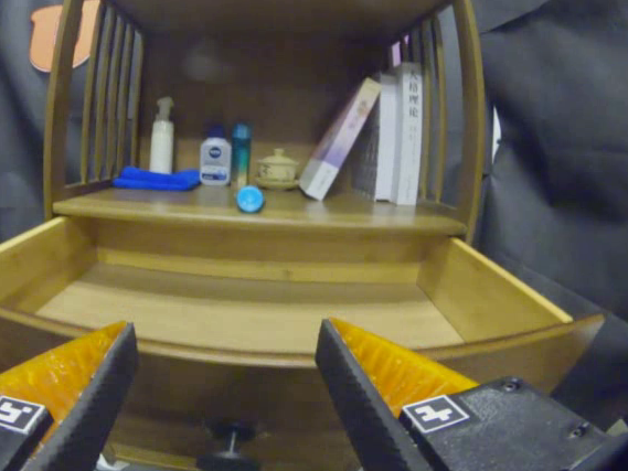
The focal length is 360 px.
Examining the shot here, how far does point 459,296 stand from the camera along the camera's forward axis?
0.396 m

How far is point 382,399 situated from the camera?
9.3cm

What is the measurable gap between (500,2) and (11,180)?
1750 mm

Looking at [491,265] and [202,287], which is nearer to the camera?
[491,265]

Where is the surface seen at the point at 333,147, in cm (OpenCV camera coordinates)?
(3.5, -15.9, 55.3)

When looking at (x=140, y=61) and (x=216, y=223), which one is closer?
(x=216, y=223)

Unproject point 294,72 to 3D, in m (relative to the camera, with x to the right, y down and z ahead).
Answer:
(-0.028, -0.385, 0.665)

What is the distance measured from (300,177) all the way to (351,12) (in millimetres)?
378

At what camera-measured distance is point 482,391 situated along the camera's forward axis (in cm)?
8.3

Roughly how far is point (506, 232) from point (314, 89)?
29.88 inches

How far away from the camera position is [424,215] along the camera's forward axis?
487mm

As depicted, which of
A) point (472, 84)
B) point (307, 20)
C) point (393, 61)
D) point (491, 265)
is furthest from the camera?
point (393, 61)

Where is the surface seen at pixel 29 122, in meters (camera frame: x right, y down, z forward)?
(-0.879, -0.383, 0.790)

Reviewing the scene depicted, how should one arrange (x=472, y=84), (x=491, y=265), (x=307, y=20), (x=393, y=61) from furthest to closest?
(x=393, y=61)
(x=307, y=20)
(x=472, y=84)
(x=491, y=265)

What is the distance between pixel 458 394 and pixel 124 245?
490mm

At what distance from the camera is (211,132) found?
0.634 metres

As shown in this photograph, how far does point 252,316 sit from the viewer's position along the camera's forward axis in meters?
0.395

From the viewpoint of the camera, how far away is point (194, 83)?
0.636 metres

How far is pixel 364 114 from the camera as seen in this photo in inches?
21.42

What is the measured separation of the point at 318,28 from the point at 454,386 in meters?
0.711

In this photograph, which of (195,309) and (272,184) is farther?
(272,184)

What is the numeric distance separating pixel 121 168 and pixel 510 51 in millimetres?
1128

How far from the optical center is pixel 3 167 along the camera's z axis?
0.811 meters
